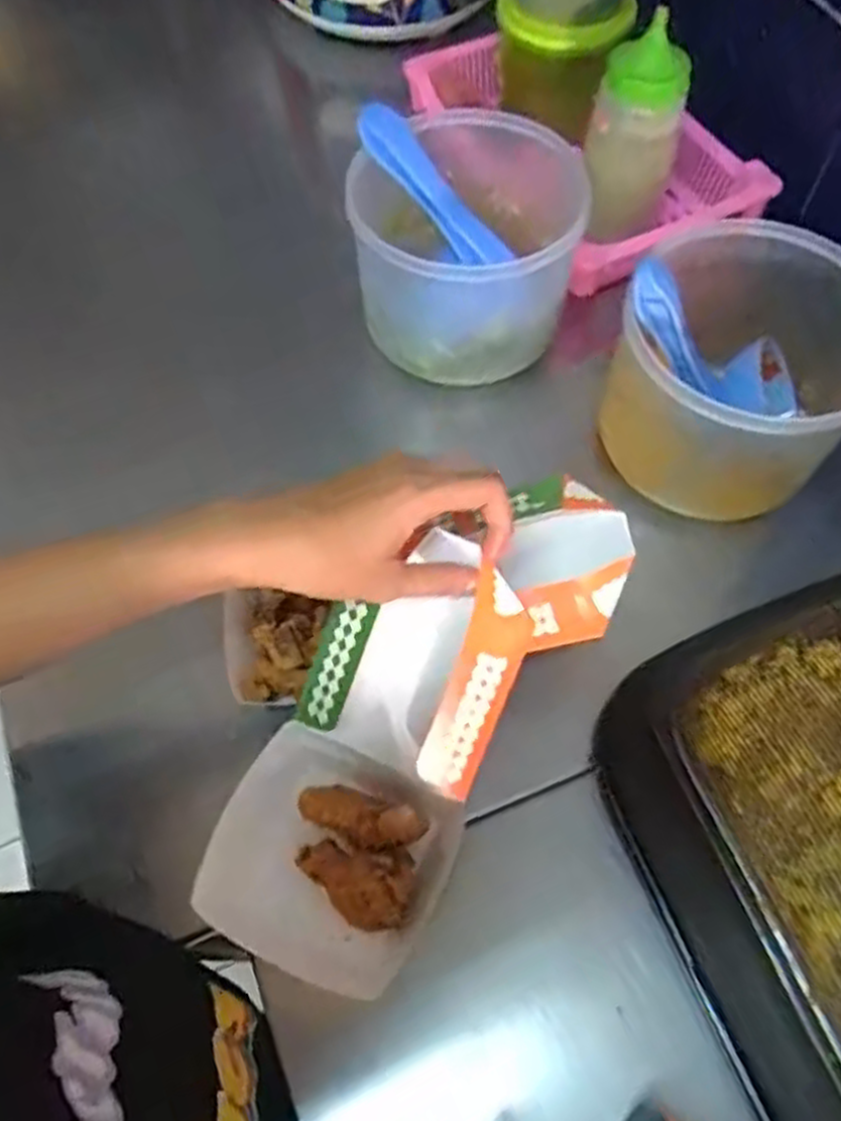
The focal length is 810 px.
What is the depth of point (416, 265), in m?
0.55
